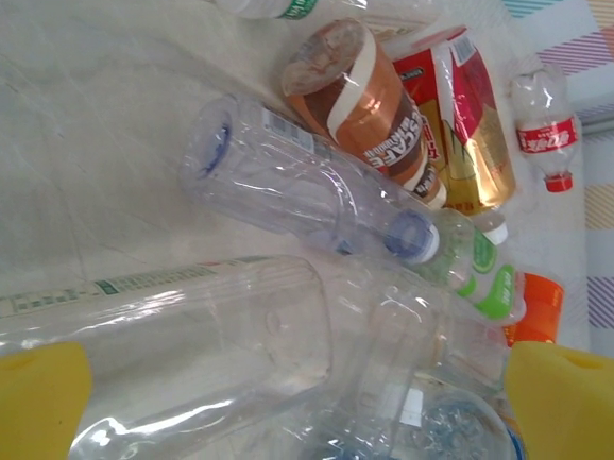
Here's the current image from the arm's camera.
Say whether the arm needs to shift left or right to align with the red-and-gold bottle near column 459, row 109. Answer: right
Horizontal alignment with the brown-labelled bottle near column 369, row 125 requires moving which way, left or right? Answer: right
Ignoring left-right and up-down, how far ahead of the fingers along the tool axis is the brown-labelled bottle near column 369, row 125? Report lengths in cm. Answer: 16.1
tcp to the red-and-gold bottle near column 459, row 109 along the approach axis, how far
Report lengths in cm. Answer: 22.9
